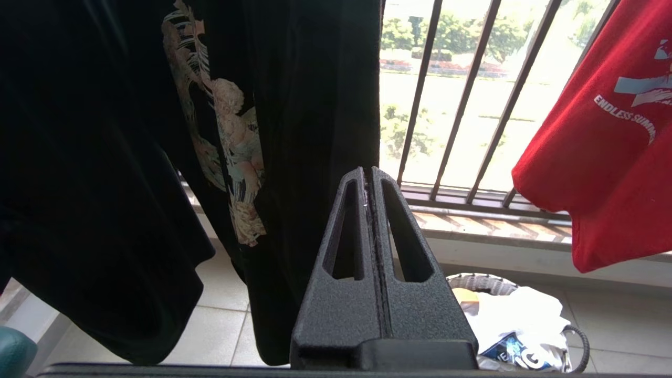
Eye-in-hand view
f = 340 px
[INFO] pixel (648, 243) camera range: 464 mm
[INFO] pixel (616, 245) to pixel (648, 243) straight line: 37 mm
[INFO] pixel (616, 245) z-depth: 496 mm
